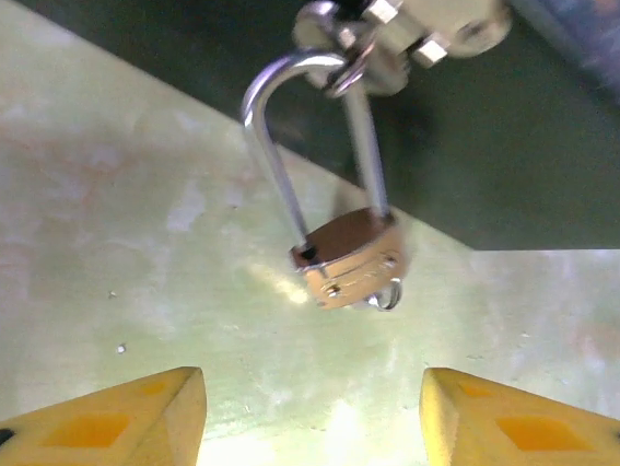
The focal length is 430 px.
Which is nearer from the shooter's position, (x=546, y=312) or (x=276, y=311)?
(x=276, y=311)

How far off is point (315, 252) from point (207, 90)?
0.171ft

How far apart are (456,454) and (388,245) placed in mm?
51

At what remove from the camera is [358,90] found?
81 mm

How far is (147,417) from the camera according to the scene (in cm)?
6.8

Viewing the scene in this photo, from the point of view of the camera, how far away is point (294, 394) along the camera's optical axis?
0.434 feet

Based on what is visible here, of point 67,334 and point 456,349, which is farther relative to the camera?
point 456,349

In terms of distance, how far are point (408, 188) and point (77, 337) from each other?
0.333ft

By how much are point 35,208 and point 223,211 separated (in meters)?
0.046

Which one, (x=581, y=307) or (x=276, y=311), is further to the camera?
(x=581, y=307)

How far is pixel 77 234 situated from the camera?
103 mm

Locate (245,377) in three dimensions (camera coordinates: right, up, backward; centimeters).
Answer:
(-1.9, -4.2, -12.4)

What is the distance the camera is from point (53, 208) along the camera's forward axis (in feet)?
0.331

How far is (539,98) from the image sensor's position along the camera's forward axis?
0.081 metres

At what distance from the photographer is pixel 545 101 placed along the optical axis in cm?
8.1

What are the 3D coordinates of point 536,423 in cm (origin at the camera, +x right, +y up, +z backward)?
(3.7, -3.1, -7.0)

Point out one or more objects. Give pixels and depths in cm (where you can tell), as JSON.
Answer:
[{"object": "padlock", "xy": [349, 261], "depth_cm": 10.8}, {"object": "hasp", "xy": [416, 16]}]

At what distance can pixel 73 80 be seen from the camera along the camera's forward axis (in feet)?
0.342
